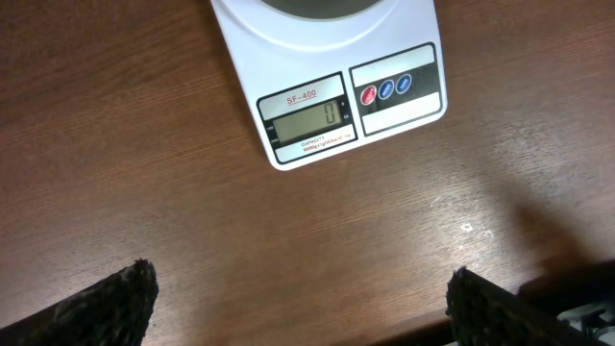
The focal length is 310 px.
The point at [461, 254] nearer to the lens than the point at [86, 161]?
no
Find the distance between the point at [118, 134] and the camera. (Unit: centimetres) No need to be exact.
about 25 centimetres
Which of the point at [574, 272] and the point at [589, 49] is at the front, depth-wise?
the point at [589, 49]
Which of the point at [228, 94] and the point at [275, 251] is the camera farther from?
the point at [275, 251]
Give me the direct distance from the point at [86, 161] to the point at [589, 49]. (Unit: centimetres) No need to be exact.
about 44 centimetres
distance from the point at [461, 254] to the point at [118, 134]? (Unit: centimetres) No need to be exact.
about 33 centimetres
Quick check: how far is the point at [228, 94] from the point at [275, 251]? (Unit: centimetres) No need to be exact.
about 15 centimetres
